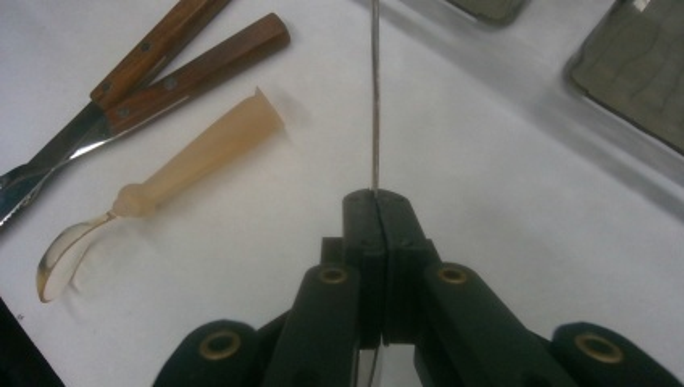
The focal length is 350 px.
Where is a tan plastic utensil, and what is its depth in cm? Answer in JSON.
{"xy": [250, 123], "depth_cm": 15.1}
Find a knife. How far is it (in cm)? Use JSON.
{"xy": [125, 105], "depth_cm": 16.8}
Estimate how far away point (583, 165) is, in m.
0.144
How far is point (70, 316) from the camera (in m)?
0.156
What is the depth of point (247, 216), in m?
0.158
